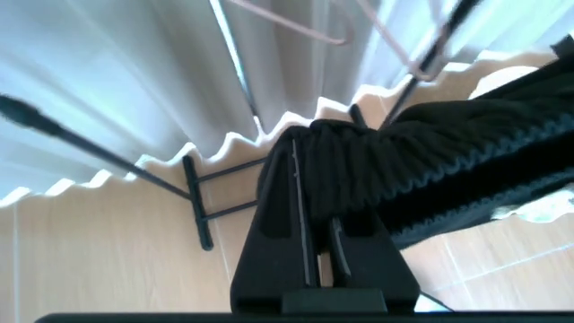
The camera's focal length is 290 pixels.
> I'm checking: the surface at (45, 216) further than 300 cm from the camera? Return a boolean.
false
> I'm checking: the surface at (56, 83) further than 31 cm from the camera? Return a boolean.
true
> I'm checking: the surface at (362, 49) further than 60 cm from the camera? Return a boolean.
true
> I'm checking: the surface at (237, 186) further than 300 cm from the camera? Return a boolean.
false
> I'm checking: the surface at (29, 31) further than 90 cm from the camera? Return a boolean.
false
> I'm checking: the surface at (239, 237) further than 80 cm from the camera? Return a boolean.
true
